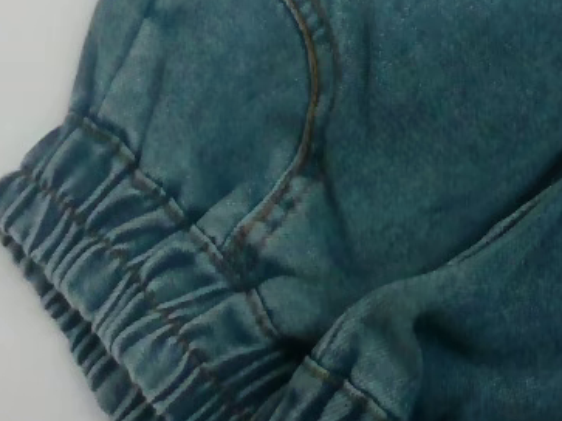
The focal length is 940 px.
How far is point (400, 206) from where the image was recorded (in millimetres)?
276

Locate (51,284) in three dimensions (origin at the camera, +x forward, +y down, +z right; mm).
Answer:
(292, 22, -69)

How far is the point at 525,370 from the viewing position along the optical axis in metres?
0.26

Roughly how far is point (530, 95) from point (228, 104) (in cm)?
9.1

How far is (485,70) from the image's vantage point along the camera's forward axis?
28.0 cm

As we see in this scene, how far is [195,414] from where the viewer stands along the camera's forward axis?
0.27m

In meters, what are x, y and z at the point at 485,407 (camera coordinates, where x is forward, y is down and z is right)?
(0.260, 0.055, 0.057)

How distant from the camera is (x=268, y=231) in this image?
0.28m

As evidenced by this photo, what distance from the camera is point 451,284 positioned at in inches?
10.22

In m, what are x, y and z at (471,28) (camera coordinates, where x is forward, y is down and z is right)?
(0.283, -0.055, 0.057)

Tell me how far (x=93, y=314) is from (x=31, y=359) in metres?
0.03

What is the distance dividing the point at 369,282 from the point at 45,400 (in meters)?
0.10

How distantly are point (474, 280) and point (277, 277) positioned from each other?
0.186ft

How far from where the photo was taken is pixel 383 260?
27.3cm

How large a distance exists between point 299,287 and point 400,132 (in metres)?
0.06

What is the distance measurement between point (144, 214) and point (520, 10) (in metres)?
0.13

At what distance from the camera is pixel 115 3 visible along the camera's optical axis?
30.3 cm

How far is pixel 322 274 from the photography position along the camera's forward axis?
27.4 centimetres
